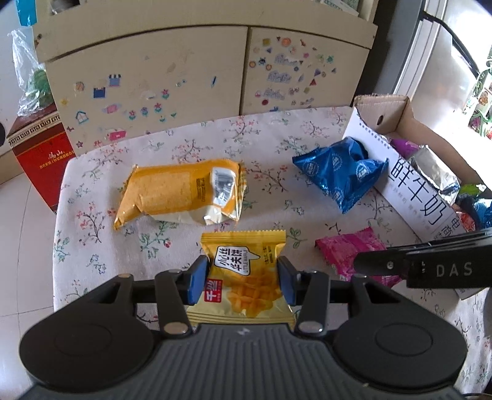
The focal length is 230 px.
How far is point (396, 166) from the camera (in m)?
0.219
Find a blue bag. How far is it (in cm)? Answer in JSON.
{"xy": [338, 172], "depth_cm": 21.9}
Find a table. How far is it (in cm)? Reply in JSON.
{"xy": [101, 233], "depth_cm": 19.1}
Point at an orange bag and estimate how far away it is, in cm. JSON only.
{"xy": [181, 191], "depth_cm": 18.0}
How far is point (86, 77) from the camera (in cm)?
19.5
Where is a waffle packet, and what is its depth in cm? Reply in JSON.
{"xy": [244, 273], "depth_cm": 12.6}
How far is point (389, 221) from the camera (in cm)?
23.2
